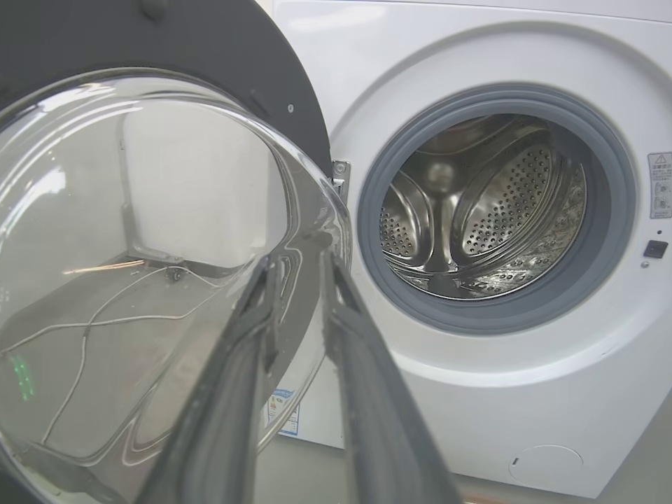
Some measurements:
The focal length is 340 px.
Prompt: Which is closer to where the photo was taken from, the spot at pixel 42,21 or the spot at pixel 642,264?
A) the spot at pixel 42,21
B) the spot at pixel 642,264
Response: A)

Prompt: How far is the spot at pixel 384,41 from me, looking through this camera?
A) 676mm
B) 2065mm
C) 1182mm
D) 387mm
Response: D)

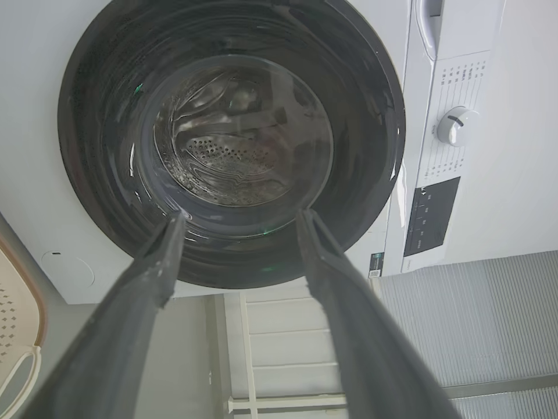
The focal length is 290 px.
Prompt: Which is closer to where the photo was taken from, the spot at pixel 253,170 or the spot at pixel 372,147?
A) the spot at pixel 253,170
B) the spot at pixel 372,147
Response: B)

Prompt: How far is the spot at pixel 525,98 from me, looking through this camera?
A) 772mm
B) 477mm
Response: B)

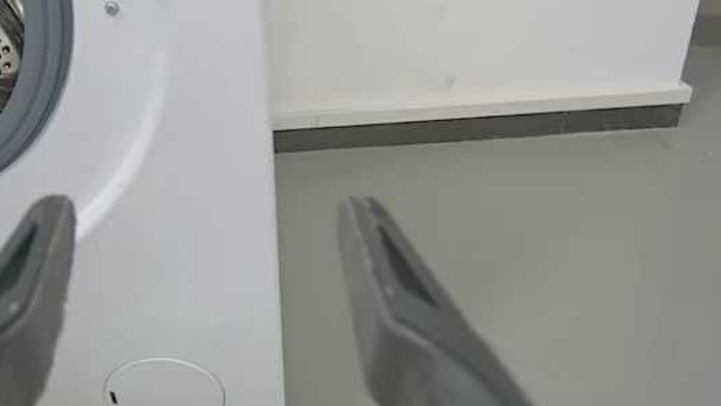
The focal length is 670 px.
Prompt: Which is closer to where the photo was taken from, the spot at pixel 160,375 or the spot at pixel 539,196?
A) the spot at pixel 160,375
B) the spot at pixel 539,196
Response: A)

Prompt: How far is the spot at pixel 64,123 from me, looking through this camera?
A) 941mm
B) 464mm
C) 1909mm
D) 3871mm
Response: B)

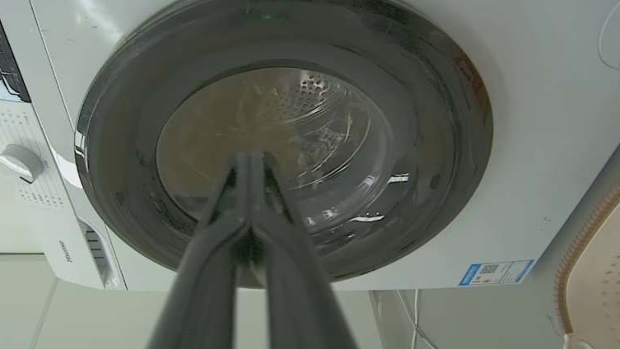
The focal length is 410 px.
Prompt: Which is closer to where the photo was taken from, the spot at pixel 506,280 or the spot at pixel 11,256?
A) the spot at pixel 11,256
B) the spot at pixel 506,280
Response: B)

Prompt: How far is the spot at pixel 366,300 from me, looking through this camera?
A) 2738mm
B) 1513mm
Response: B)

